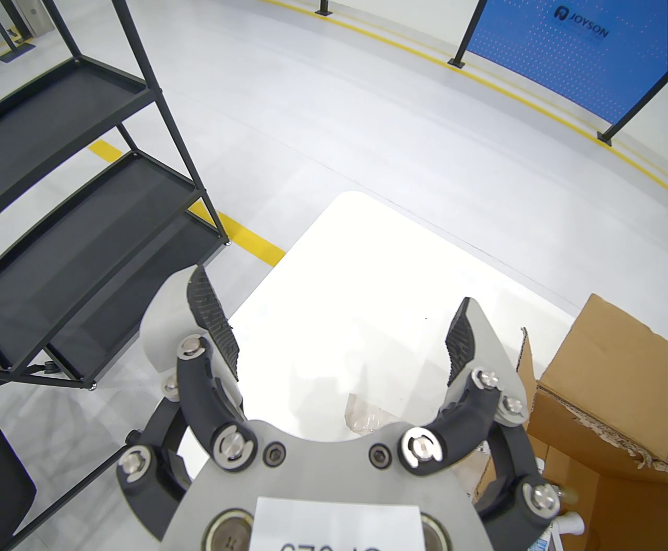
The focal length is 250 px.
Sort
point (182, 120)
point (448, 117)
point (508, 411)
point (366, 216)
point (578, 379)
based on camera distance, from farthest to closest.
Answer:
point (448, 117)
point (182, 120)
point (366, 216)
point (578, 379)
point (508, 411)

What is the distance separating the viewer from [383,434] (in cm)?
6.1

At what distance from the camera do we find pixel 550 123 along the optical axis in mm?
1833

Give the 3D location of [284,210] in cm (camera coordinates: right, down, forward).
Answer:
(-19.4, -35.7, 126.3)

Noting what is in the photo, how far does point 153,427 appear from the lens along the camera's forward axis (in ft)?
0.26

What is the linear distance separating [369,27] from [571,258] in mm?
2525

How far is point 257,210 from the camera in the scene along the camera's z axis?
4.104 ft

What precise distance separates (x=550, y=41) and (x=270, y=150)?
89.33 inches

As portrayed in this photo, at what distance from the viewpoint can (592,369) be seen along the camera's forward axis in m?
0.26

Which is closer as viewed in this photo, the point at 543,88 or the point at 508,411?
the point at 508,411

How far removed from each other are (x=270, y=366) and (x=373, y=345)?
6.96 inches

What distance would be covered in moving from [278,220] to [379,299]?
89.9 centimetres

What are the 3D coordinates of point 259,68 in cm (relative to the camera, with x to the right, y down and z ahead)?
(-46.4, -155.5, 175.0)

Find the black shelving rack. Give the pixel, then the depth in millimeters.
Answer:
(79, 250), 750 millimeters

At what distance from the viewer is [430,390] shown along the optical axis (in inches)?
16.06

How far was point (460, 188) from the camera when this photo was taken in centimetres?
144.0

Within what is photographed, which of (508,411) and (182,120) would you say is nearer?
(508,411)

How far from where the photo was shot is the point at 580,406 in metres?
0.26
